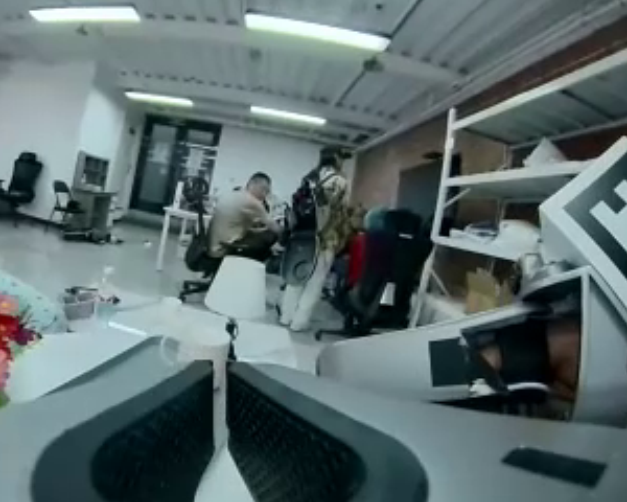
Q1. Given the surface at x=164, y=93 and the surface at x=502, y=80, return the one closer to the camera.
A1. the surface at x=502, y=80

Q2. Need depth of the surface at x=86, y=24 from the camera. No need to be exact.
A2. 2.3 m

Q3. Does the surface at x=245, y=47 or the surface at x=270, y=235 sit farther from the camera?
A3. the surface at x=245, y=47

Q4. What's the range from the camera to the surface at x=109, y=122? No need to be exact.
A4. 4.3 m

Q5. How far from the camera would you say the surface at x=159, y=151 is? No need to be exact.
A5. 4.5 m

